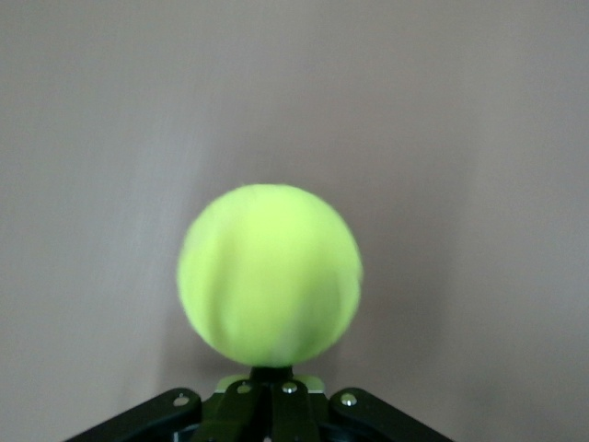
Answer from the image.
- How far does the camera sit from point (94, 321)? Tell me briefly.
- The depth is 149 mm.
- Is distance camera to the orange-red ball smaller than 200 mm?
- I don't see an orange-red ball.
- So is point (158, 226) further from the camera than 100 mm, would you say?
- Yep
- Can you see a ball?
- Yep
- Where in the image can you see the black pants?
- I don't see any black pants in this image.
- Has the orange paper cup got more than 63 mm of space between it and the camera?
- I can't tell, because I don't see any orange paper cup.
